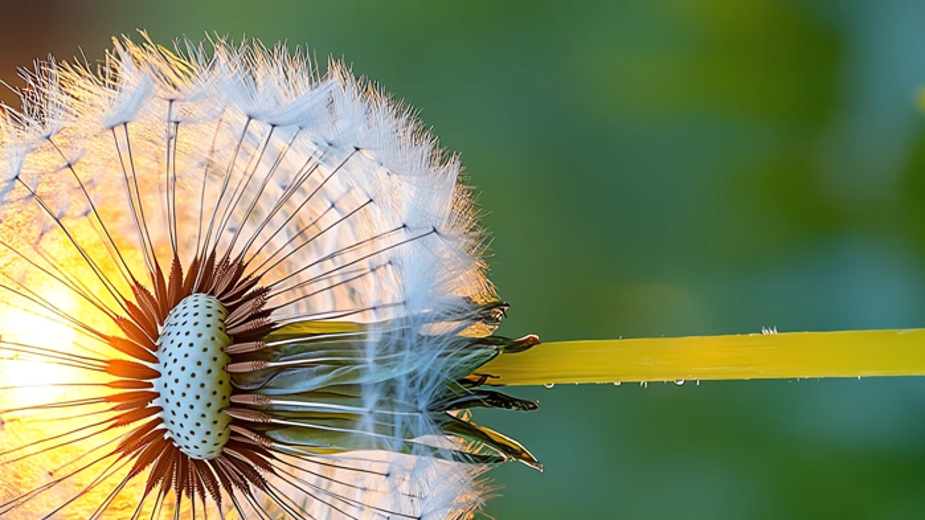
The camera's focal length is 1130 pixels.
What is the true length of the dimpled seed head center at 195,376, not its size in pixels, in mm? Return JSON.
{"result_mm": 11}
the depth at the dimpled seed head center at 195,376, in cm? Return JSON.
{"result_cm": 7.5}
